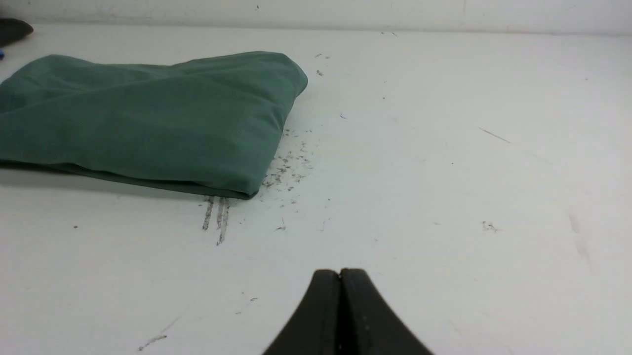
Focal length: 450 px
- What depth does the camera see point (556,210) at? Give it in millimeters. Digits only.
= 374
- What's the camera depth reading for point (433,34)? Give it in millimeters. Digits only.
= 751
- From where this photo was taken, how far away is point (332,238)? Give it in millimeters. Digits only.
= 346
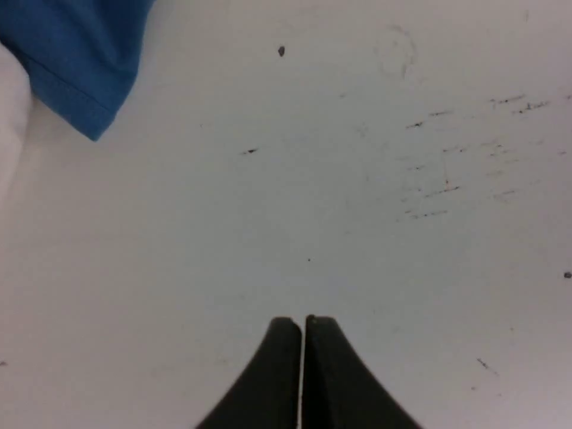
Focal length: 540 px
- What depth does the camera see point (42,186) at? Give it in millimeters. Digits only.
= 248
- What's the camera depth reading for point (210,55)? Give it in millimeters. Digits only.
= 254
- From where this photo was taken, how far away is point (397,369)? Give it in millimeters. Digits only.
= 273
